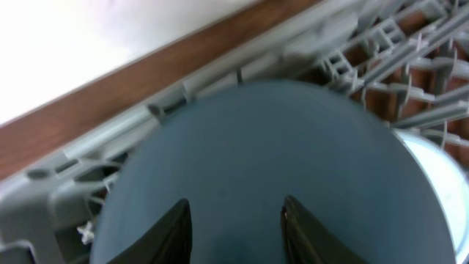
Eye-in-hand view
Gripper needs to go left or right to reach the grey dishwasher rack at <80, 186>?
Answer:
Left
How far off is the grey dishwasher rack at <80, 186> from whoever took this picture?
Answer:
Around 21.7cm
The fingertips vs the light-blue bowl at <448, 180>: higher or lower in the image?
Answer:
Lower
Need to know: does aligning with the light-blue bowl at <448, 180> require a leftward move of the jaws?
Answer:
No
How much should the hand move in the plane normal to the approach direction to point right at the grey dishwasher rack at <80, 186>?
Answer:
14.0cm to the left, 6.5cm down
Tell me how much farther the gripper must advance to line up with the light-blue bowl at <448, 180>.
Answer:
Around 5.1cm
